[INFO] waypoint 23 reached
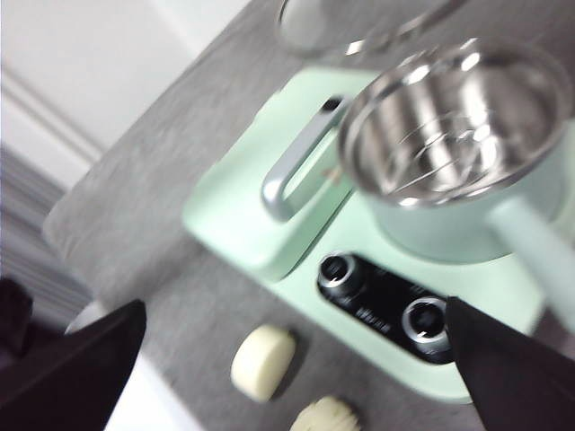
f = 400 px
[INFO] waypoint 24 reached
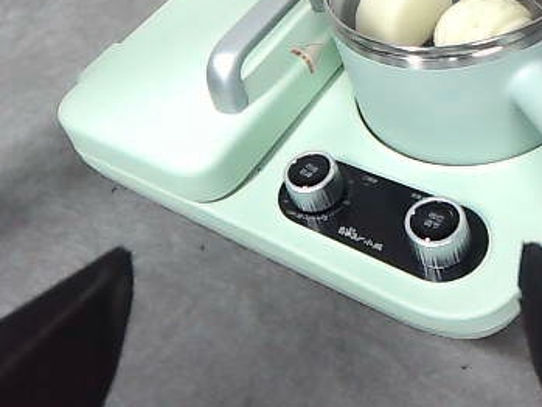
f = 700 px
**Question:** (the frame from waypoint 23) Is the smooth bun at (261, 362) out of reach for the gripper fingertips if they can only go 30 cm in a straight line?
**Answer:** No.

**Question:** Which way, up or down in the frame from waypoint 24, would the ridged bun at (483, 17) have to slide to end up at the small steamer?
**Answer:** down

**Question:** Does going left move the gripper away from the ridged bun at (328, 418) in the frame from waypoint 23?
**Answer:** Yes.

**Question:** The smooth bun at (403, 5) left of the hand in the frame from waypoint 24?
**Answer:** No.

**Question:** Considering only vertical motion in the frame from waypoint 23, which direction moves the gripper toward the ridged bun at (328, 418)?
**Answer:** down

